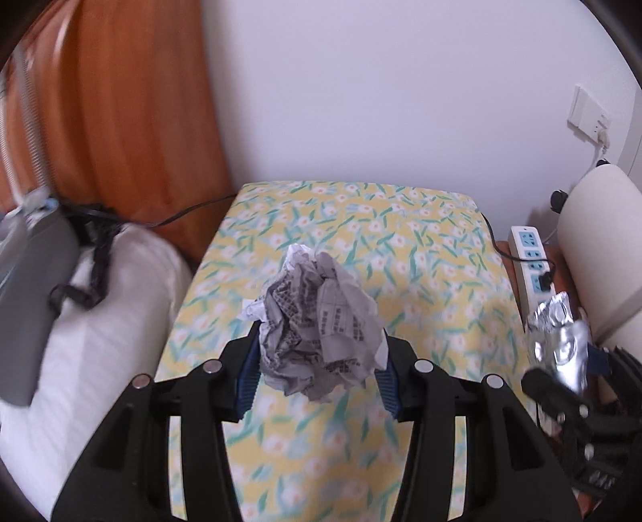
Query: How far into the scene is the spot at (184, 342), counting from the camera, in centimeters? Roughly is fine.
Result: 21
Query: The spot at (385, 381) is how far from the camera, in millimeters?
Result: 79
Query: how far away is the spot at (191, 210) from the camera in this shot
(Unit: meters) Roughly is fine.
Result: 0.28
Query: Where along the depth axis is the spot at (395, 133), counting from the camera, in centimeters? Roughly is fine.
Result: 33
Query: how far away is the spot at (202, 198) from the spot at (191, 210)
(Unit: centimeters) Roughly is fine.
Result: 3
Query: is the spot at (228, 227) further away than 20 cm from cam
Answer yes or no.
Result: yes
